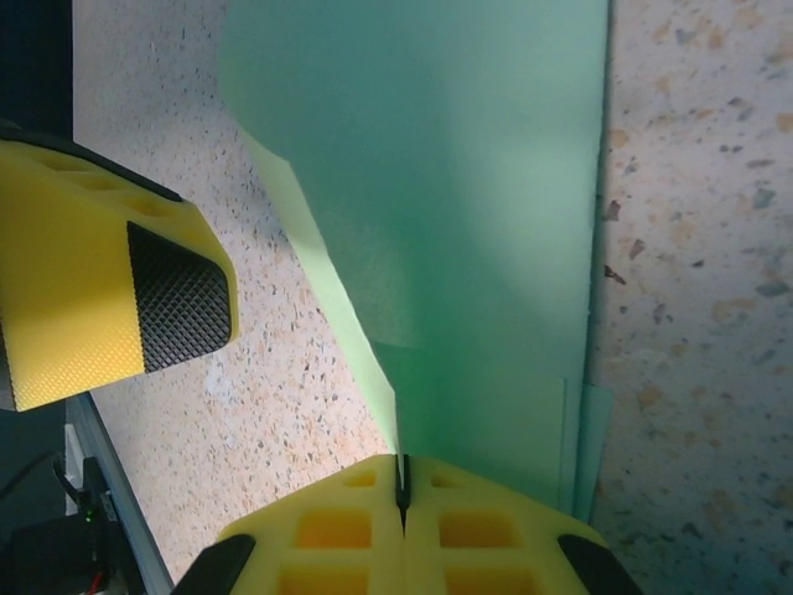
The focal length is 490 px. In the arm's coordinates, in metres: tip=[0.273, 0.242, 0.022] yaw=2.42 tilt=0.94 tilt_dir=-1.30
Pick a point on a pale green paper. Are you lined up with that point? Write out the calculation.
Pale green paper: at (471, 223)
Going straight down, the gripper lands at: (456, 466)
Error right in the picture ~ 0.005 m
Error up in the picture ~ 0.051 m
Picture right, in the arm's axes = (cos(yaw), sin(yaw)) = (cos(2.42), sin(2.42)) = (-0.751, 0.661)
Picture up, in the arm's axes = (-sin(yaw), cos(yaw)) = (-0.661, -0.751)
Move = error right * picture right + error up * picture up = 0.005 * (-0.751, 0.661) + 0.051 * (-0.661, -0.751) = (-0.037, -0.035) m
Target = tip + move = (0.273, 0.242) + (-0.037, -0.035) = (0.236, 0.207) m
Distance to move = sqrt((-0.037)**2 + (-0.035)**2) = 0.051 m
Lined up (within 0.02 m)? 0.051 >= 0.02, so no
